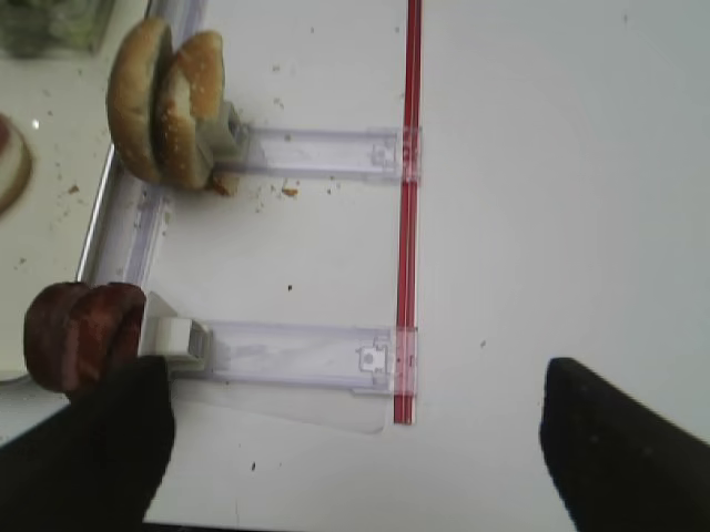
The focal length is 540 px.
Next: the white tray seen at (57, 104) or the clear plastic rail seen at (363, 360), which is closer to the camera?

The clear plastic rail

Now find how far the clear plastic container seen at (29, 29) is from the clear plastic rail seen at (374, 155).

25.5cm

